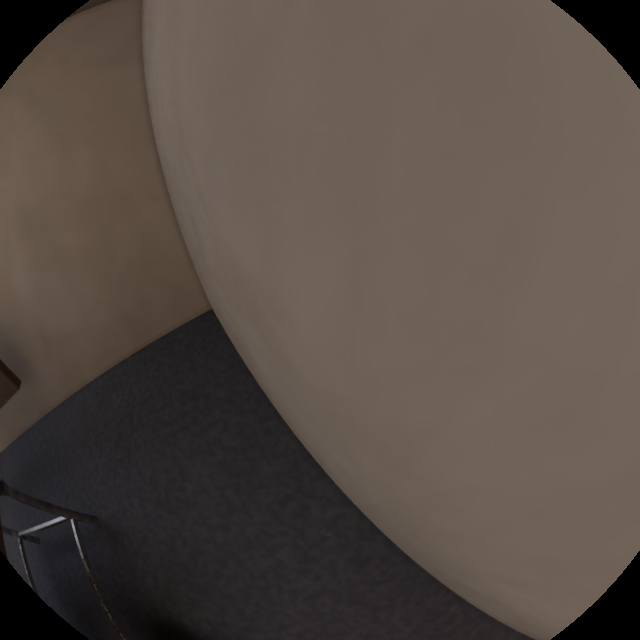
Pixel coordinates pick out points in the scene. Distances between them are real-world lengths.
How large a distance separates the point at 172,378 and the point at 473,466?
5.656 ft

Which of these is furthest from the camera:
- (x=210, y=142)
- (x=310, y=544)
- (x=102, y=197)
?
(x=102, y=197)

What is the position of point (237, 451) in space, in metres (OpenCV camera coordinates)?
(-0.430, 0.686, 1.058)

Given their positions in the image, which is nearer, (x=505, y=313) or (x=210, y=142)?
(x=505, y=313)

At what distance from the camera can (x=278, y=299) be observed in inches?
9.95

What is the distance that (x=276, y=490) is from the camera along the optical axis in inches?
36.07

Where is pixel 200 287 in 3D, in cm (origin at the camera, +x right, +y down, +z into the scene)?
(-94.4, -25.7, 170.4)

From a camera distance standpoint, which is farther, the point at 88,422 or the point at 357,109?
the point at 88,422

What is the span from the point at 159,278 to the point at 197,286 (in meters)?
0.32

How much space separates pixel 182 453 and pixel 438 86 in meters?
1.51

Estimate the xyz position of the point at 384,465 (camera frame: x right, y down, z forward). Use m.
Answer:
(0.077, 0.173, 0.239)

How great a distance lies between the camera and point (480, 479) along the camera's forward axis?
0.10 metres

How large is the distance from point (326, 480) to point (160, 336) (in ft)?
5.43

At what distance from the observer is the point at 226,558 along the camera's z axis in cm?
63.9

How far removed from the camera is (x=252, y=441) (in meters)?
1.10

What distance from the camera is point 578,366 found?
43 mm

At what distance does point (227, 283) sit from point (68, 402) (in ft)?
7.45

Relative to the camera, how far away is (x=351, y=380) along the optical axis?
19.7 centimetres

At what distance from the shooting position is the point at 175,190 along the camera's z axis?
73.0 cm

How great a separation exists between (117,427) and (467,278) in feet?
6.26

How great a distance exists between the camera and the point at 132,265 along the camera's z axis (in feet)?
4.08

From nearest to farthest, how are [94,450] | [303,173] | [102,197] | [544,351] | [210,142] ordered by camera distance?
[544,351], [303,173], [210,142], [102,197], [94,450]
